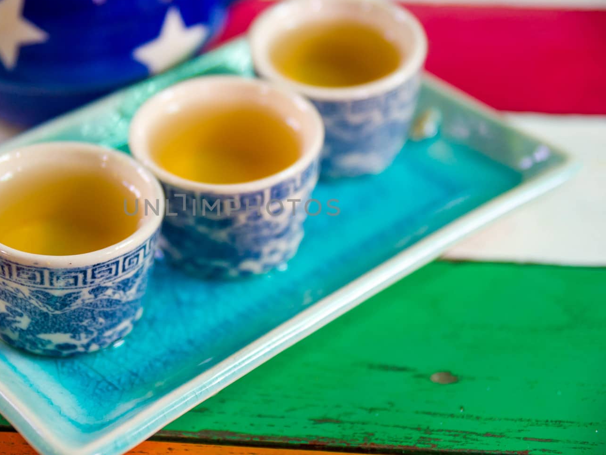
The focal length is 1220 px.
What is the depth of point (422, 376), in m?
0.33
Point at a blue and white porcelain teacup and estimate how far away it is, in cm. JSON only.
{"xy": [58, 281], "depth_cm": 30.2}
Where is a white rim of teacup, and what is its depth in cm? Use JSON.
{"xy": [43, 159], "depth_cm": 33.5}
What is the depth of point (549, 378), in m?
0.33
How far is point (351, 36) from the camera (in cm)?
40.4
